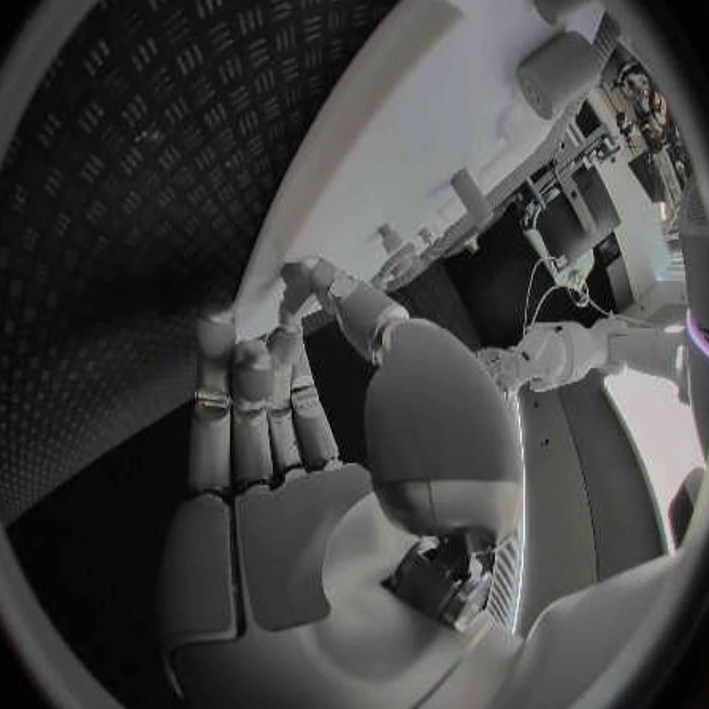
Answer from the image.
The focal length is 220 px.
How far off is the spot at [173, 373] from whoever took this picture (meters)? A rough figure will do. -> ~0.13 meters
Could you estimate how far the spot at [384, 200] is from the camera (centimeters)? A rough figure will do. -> ~10 centimeters
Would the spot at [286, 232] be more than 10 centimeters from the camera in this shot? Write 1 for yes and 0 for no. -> 0
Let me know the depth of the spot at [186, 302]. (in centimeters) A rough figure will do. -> ~9 centimeters
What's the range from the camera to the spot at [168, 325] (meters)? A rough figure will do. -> ~0.09 meters
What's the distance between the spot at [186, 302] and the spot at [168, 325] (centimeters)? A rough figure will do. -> ~2 centimeters
